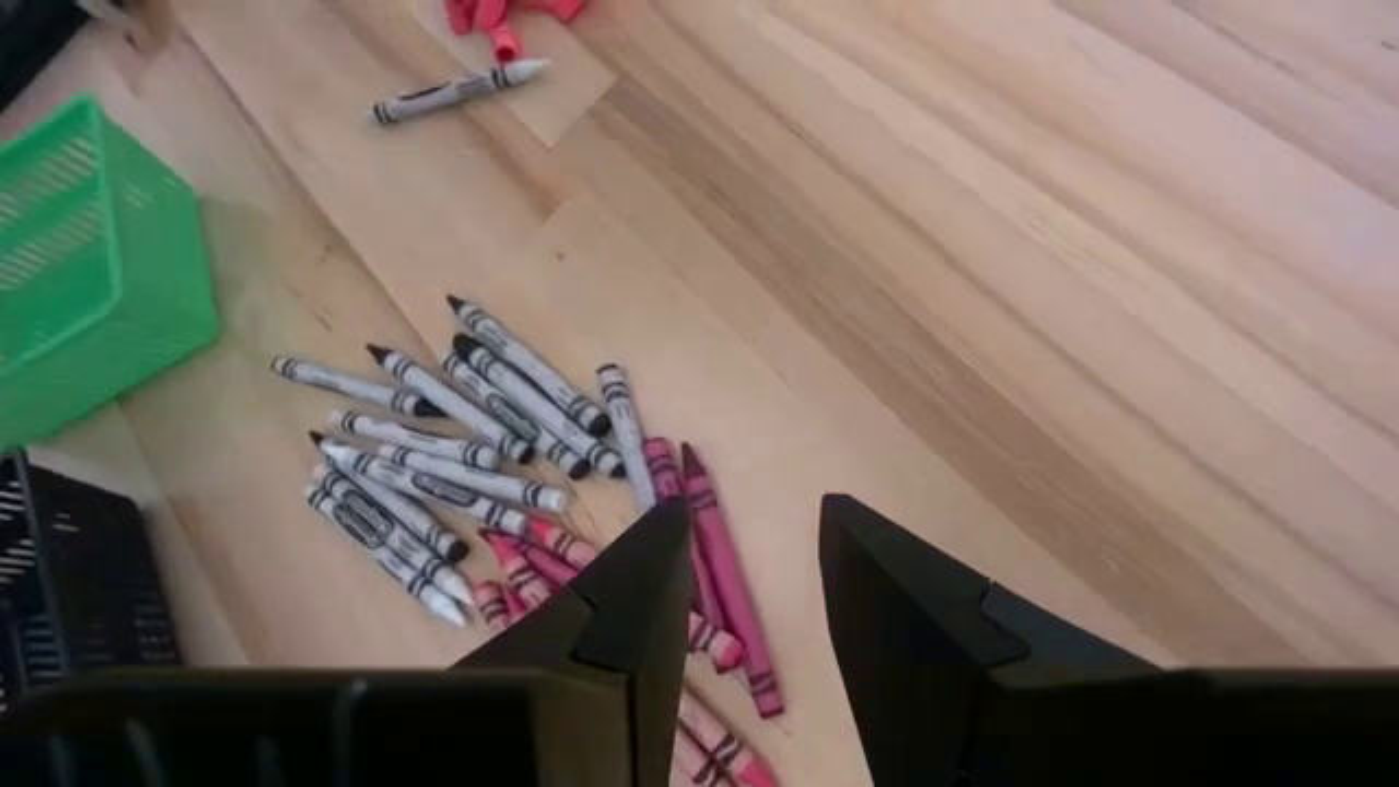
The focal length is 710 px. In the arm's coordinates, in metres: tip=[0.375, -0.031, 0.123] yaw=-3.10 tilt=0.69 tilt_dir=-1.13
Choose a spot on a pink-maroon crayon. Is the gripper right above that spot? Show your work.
Pink-maroon crayon: at (711, 527)
Spot straight below the gripper: (851, 558)
Gap right in the picture: about -0.045 m
Gap up in the picture: about 0.011 m
Picture right, in the arm's axes = (cos(yaw), sin(yaw)) = (cos(-3.10), sin(-3.10)) = (-0.999, -0.042)
Picture up, in the arm's axes = (-sin(yaw), cos(yaw)) = (0.042, -0.999)
Move = gap right * picture right + gap up * picture up = -0.045 * (-0.999, -0.042) + 0.011 * (0.042, -0.999) = (0.045, -0.009) m
New position = tip + move = (0.375, -0.031) + (0.045, -0.009) = (0.420, -0.040) m
Length of the move = sqrt(0.045^2 + (-0.009)^2) = 0.046 m
Lined up (within 0.02 m)? 0.046 >= 0.02, so no
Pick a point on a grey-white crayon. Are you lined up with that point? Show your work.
Grey-white crayon: at (484, 326)
Spot straight below the gripper: (851, 558)
Gap right in the picture: about -0.136 m
Gap up in the picture: about 0.091 m
Picture right, in the arm's axes = (cos(yaw), sin(yaw)) = (cos(-3.10), sin(-3.10)) = (-0.999, -0.042)
Picture up, in the arm's axes = (-sin(yaw), cos(yaw)) = (0.042, -0.999)
Move = gap right * picture right + gap up * picture up = -0.136 * (-0.999, -0.042) + 0.091 * (0.042, -0.999) = (0.140, -0.085) m
New position = tip + move = (0.375, -0.031) + (0.140, -0.085) = (0.515, -0.116) m
Length of the move = sqrt(0.140^2 + (-0.085)^2) = 0.164 m
Lined up (within 0.02 m)? 0.164 >= 0.02, so no
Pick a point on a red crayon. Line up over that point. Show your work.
Red crayon: at (527, 582)
Spot straight below the gripper: (851, 558)
Gap right in the picture: about -0.107 m
Gap up in the picture: about -0.008 m
Picture right, in the arm's axes = (cos(yaw), sin(yaw)) = (cos(-3.10), sin(-3.10)) = (-0.999, -0.042)
Picture up, in the arm's axes = (-sin(yaw), cos(yaw)) = (0.042, -0.999)
Move = gap right * picture right + gap up * picture up = -0.107 * (-0.999, -0.042) + (-0.008) * (0.042, -0.999) = (0.107, 0.012) m
New position = tip + move = (0.375, -0.031) + (0.107, 0.012) = (0.482, -0.019) m
Length of the move = sqrt(0.107^2 + 0.012^2) = 0.108 m
Lined up before moving (within 0.02 m)? 0.108 >= 0.02, so no
